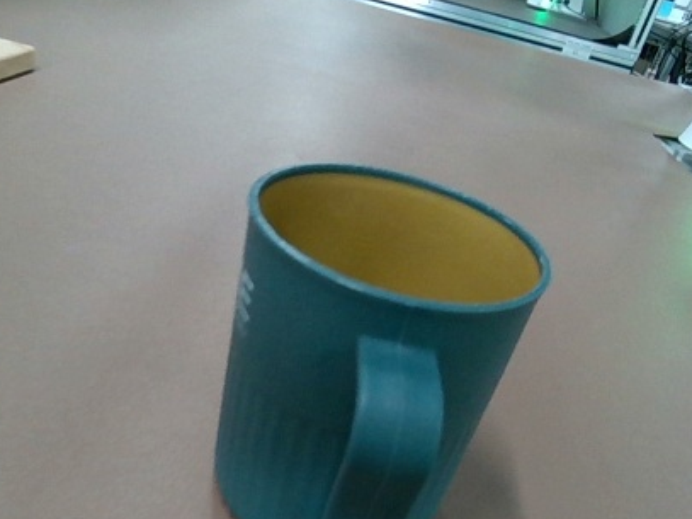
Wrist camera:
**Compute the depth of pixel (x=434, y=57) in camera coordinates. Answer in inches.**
41.3 inches, roughly.

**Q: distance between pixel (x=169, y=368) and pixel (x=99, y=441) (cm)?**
Approximately 4.6 centimeters.

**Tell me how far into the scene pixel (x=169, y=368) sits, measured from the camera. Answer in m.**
0.245 meters or so.

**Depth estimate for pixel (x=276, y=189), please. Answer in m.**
Its depth is about 0.179 meters.

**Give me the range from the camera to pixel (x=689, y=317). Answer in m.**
I'd estimate 0.402 meters.

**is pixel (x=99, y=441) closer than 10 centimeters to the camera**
no

